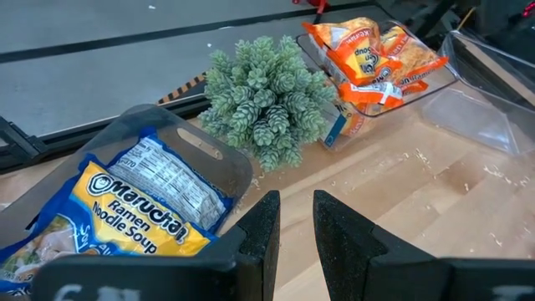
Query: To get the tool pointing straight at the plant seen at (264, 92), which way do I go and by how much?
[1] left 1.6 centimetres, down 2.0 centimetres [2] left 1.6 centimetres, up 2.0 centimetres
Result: 2
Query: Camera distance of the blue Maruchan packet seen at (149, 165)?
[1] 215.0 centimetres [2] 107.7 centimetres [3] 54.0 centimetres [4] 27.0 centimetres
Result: 4
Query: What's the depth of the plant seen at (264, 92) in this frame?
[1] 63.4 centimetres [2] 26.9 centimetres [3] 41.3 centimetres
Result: 2
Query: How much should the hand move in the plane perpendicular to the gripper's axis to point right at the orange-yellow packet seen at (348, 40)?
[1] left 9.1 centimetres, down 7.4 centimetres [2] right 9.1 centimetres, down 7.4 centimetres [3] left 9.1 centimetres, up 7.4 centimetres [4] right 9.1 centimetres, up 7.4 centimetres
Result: 4
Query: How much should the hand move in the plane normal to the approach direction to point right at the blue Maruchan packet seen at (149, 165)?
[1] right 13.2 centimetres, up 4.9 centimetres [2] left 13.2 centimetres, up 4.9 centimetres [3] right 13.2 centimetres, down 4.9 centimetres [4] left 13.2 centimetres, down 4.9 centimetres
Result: 4
